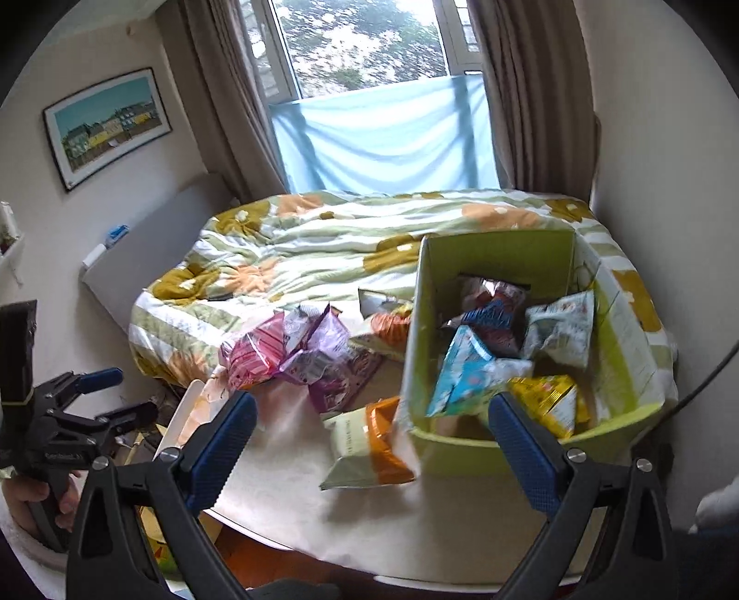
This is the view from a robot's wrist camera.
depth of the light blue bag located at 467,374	28.8 cm.
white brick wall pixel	Not in view.
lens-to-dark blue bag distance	34.1 cm.
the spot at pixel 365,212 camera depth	119.8 cm.
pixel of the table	416,531
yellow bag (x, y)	550,402
